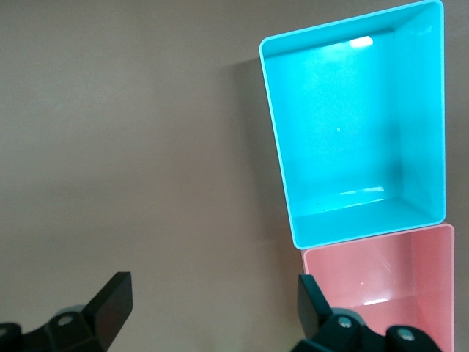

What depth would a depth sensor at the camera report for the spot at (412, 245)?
Looks like 56.5 centimetres.
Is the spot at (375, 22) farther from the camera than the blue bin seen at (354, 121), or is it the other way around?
That's the blue bin seen at (354, 121).
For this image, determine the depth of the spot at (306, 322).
The depth is 12.9 centimetres.
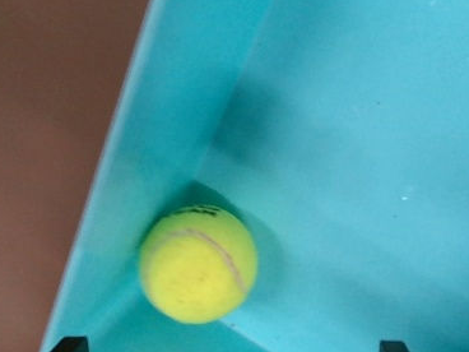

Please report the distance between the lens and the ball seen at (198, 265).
Its depth is about 26.5 centimetres.
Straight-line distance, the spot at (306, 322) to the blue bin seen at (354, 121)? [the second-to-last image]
About 44.8 centimetres apart.
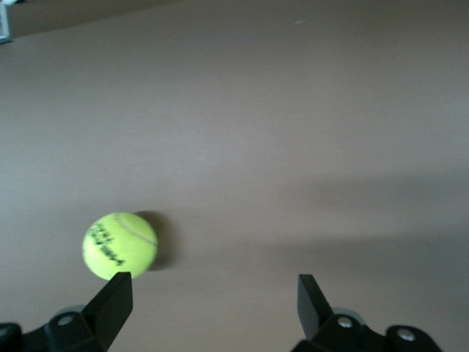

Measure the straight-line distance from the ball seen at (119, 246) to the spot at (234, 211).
Close to 11.7 centimetres.
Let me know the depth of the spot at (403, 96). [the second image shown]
I'd estimate 24.2 centimetres.
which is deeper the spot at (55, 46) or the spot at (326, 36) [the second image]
Farther: the spot at (55, 46)
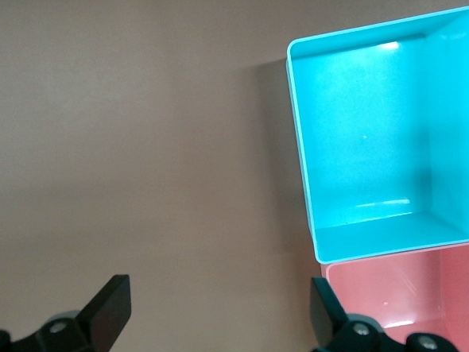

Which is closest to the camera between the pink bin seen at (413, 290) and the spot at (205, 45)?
The spot at (205, 45) is nearer.
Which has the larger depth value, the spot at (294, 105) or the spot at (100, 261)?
The spot at (100, 261) is the farther one.
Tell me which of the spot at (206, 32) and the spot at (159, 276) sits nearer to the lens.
It's the spot at (206, 32).
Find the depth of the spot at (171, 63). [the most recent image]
49.7 centimetres from the camera.
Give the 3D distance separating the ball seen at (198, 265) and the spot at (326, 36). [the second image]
Roughly 13.7 centimetres in a straight line.
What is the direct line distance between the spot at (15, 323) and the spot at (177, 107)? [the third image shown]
About 24.1 centimetres apart.
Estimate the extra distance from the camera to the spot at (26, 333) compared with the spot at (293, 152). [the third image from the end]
The spot at (26, 333) sits 14.9 centimetres further back.
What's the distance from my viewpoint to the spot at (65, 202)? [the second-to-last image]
33.7 centimetres.
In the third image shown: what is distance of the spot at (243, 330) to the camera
Approximately 30.5 centimetres.
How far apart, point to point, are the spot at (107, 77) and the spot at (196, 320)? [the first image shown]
Estimated: 52.7 centimetres.
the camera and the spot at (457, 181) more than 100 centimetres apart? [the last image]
no
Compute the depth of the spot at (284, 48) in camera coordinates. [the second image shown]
25.6 centimetres.
